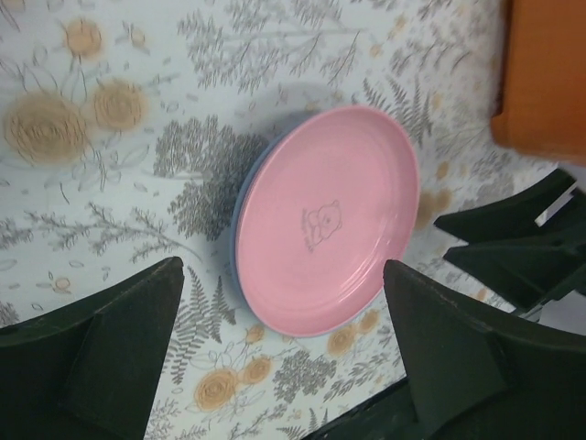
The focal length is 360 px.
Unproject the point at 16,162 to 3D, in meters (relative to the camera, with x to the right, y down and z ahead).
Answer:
(-0.148, -0.033, 0.196)

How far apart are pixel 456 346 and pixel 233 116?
0.219 metres

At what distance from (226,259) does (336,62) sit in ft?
0.612

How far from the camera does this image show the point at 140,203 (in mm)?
238

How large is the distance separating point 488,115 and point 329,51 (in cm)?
27.0

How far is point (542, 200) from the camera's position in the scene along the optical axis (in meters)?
0.325

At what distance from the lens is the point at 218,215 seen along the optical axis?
0.272 meters

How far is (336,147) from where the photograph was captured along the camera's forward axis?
0.961 feet

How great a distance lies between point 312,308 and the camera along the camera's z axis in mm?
327

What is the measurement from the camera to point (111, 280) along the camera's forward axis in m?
0.240

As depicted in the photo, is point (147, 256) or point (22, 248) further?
point (147, 256)

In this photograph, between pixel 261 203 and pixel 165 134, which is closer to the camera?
pixel 165 134

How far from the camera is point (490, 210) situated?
33.8 centimetres

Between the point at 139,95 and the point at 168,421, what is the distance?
25.1cm

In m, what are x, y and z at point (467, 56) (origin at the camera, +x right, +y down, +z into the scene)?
(0.203, -0.186, 0.397)

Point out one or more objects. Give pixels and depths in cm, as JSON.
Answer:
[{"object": "pink plate", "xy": [325, 220], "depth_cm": 31.5}]

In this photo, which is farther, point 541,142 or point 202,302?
point 541,142

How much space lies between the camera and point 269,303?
0.285m
